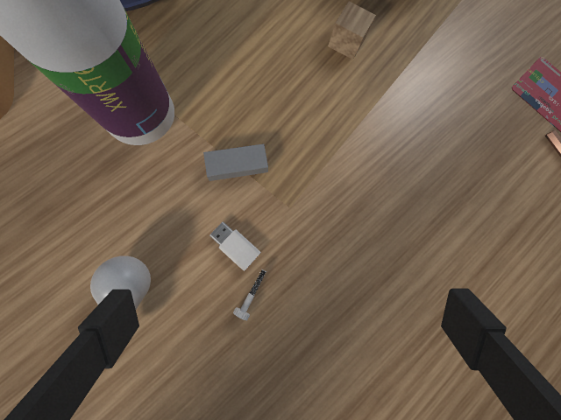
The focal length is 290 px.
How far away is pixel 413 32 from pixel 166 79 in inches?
9.37

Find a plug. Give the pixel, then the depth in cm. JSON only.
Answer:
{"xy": [235, 246], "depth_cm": 21.8}

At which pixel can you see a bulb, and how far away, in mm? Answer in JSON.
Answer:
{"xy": [121, 278], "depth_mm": 182}

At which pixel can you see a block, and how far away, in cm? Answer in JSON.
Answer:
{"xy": [236, 162], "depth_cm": 22.6}

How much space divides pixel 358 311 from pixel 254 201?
4.70 inches

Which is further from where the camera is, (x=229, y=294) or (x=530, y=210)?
(x=530, y=210)

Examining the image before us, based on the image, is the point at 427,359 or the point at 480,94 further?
the point at 480,94

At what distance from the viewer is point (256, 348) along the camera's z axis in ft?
0.696

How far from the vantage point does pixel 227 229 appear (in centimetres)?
22.2

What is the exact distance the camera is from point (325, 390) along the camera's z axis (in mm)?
210

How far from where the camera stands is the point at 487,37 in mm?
284

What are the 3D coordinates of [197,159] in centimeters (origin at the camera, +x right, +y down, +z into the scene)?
(-6.9, -4.2, 23.7)

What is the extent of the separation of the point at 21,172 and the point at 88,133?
0.191ft

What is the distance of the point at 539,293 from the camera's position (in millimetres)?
236

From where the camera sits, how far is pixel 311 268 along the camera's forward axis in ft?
0.744

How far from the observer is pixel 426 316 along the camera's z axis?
0.742 feet

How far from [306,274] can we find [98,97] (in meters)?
0.183

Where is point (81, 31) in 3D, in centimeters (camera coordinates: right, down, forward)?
(-9.2, -8.3, 13.3)

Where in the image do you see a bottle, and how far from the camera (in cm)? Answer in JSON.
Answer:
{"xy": [93, 62], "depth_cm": 14.7}

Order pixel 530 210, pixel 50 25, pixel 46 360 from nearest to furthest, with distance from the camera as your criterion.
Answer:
pixel 50 25 → pixel 46 360 → pixel 530 210

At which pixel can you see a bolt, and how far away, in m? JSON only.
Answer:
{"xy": [249, 299], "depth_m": 0.211}

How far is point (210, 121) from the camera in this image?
9.63 inches
